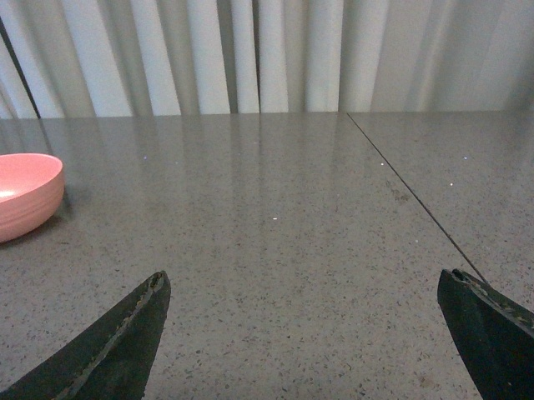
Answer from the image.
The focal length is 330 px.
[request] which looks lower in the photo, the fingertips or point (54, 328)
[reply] In the photo, point (54, 328) appears lower than the fingertips.
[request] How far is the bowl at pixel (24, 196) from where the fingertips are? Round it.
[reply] That's about 12 in.
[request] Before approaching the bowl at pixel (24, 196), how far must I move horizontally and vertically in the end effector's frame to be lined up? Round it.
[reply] It's 9 in left and 3 in down.
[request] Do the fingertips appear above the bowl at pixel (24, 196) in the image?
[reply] No.
